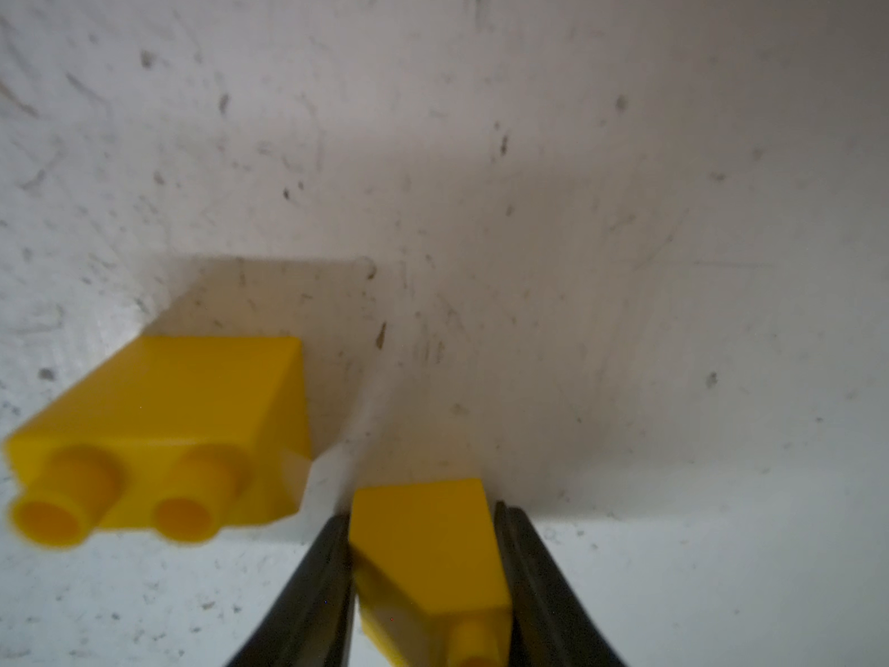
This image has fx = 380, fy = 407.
- Tell the distance of the fingers tips to the yellow lego brick seen at (436, 609).
- The gap between the jaw tips and the yellow lego brick seen at (436, 609) is about 25 mm.
